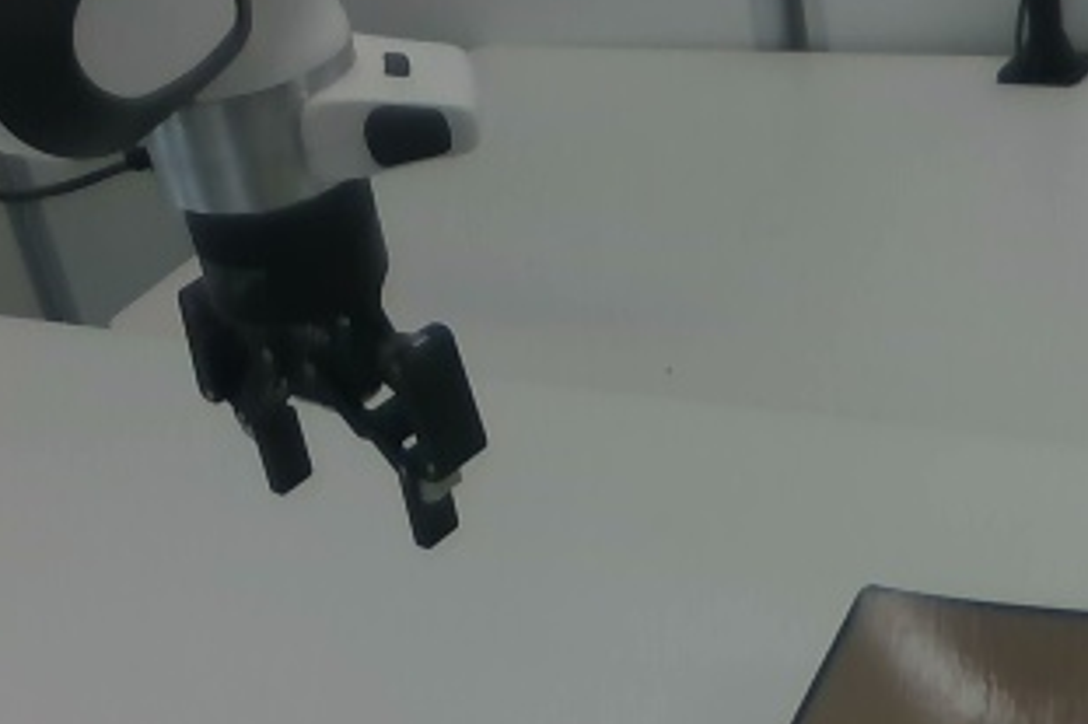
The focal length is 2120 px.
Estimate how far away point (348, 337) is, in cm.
85.6
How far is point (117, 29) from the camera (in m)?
0.700
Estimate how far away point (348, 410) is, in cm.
87.3
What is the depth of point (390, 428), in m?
0.875
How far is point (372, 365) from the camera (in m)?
0.861
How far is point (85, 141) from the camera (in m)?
0.716
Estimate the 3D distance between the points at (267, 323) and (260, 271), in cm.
2.4
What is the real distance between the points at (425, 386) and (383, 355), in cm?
2.5
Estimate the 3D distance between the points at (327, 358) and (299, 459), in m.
0.102
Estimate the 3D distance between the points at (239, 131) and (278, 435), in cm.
19.2
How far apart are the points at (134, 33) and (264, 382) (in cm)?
22.4
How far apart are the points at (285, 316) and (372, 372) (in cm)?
4.5
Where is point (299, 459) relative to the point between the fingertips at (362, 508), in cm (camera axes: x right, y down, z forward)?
-3.1, -2.2, 2.3
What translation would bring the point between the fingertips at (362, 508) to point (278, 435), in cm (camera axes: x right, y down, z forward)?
-3.9, -3.3, 0.9
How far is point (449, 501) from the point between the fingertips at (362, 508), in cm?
6.0
